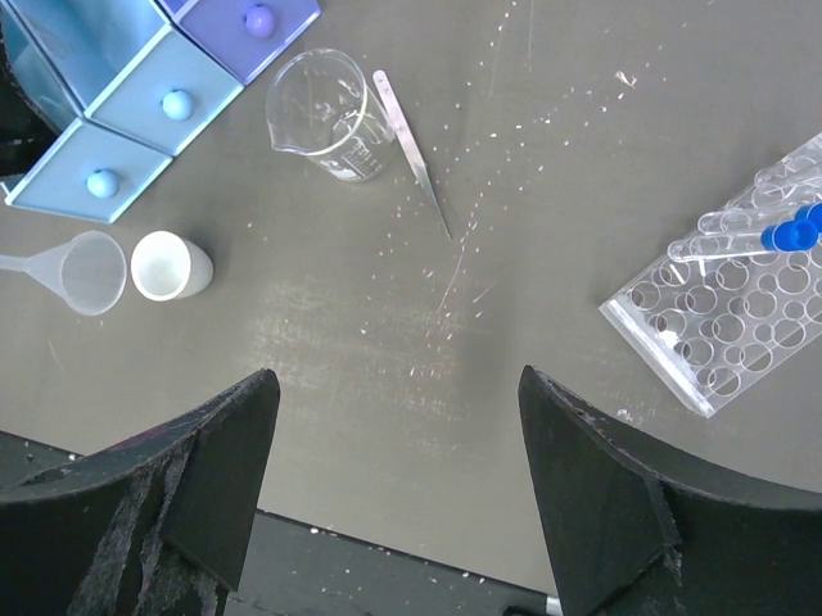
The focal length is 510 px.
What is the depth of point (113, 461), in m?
0.082
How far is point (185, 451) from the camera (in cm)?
8.8
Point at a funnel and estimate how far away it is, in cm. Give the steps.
Pixel: (84, 270)
Edges: (52, 290), (85, 232)
Size in pixels = √((85 - 52)² + (290 - 232)²) = 67 px
True size ≈ 5.0 cm
Distance = focal length · true size / size in pixels = 510 · 5.0 / 67 = 38.1 cm
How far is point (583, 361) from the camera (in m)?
0.297
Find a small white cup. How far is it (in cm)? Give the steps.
Pixel: (172, 268)
Edges: (172, 234), (172, 298)
Size in pixels = 298 - 234 = 64 px
True size ≈ 4.2 cm
Distance = focal length · true size / size in pixels = 510 · 4.2 / 64 = 33.5 cm
